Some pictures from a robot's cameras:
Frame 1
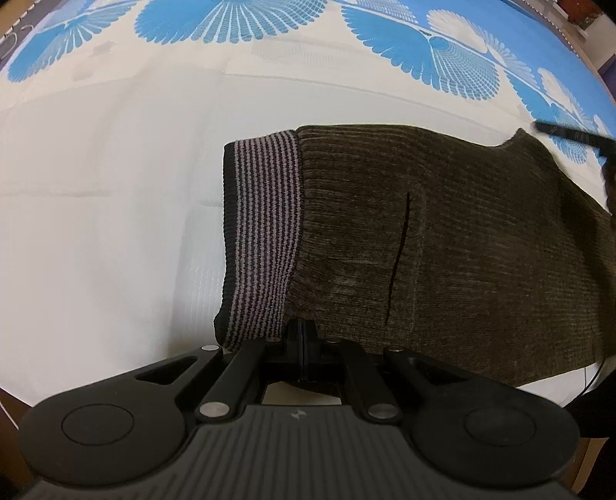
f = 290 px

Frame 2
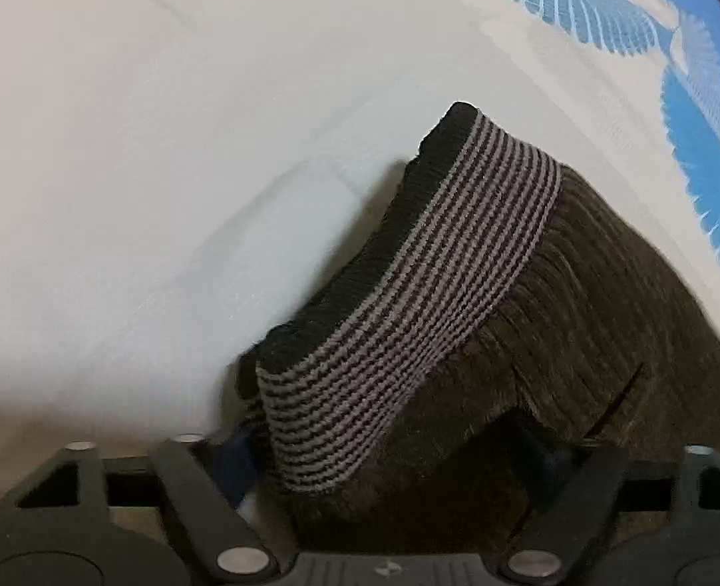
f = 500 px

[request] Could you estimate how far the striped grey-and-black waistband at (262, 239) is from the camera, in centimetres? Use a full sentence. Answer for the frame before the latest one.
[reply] The estimated depth of the striped grey-and-black waistband at (262, 239) from the camera is 16.0 centimeters.
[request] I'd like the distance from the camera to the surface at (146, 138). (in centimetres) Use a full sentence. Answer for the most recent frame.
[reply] The distance from the camera to the surface at (146, 138) is 19.1 centimeters.
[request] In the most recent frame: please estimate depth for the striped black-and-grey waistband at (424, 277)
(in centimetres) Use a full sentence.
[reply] The z-distance from the camera to the striped black-and-grey waistband at (424, 277) is 14.3 centimeters.
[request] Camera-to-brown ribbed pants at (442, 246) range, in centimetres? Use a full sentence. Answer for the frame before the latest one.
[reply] The brown ribbed pants at (442, 246) appear at a camera distance of 19.9 centimeters.
